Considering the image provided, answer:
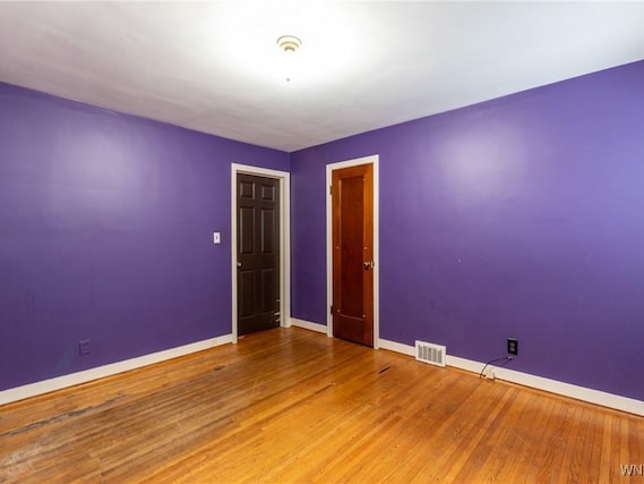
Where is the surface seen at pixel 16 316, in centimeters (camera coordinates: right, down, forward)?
(-250, 61, 266)

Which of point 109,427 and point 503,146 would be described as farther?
point 503,146

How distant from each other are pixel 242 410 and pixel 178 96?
2669mm

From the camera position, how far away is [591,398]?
2483mm

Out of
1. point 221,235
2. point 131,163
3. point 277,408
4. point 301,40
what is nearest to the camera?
point 301,40

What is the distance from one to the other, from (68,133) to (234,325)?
2619 mm

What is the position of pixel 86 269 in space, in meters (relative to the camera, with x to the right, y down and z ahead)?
(-2.18, 0.25, 3.00)

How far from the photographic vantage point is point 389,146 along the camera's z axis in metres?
3.68

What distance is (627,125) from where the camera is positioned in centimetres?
234

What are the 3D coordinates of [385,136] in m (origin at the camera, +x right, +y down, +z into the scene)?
(0.74, -1.22, 3.72)

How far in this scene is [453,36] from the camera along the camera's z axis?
200 cm

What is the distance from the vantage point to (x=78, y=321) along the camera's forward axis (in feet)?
9.71

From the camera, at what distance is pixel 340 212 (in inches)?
163

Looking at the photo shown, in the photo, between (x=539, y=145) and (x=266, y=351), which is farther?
(x=266, y=351)

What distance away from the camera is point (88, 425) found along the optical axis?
2310mm

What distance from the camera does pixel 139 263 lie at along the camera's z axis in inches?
131

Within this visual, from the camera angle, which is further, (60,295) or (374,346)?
(374,346)

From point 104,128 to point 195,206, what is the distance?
112 cm

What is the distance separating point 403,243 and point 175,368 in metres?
2.73

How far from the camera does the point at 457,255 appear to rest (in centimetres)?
321

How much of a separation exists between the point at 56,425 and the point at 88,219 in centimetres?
170

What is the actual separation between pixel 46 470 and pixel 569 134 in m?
4.26

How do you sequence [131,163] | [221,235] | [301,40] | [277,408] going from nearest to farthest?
[301,40] < [277,408] < [131,163] < [221,235]
